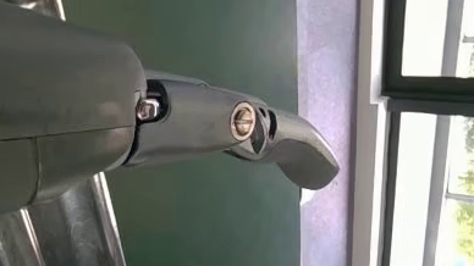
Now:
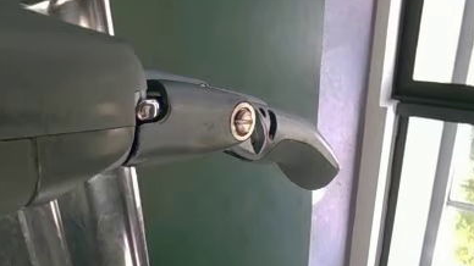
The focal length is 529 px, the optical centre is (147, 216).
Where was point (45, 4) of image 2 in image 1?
hidden
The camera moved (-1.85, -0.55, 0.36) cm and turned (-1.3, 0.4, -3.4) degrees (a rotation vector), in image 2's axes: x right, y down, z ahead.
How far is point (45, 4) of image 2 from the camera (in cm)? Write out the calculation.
Match in image 1: hidden, so can't triangulate
Estimated depth ≈ 24.4 cm
